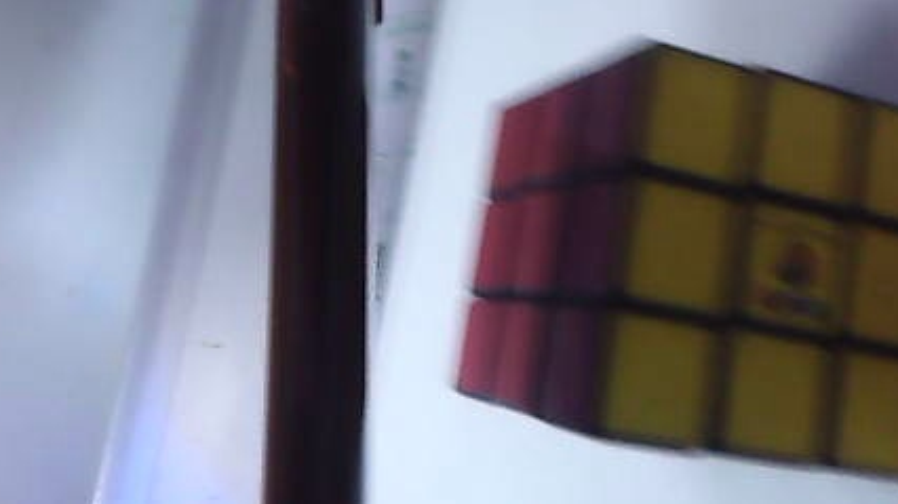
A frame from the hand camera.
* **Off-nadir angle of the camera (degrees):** 71
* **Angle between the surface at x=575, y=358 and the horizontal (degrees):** 1
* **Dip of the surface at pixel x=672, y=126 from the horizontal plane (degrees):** 90
